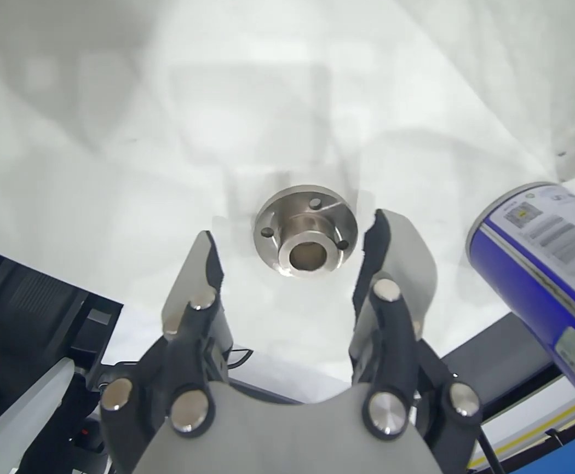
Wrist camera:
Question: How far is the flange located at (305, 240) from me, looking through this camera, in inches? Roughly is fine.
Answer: 5 in

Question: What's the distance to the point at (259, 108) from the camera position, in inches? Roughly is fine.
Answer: 4 in

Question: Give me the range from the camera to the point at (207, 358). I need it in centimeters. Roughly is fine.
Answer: 8 cm

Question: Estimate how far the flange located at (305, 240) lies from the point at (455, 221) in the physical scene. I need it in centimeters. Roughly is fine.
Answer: 9 cm

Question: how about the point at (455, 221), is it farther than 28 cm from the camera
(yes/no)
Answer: no

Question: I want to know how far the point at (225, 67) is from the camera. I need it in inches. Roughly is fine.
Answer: 4 in

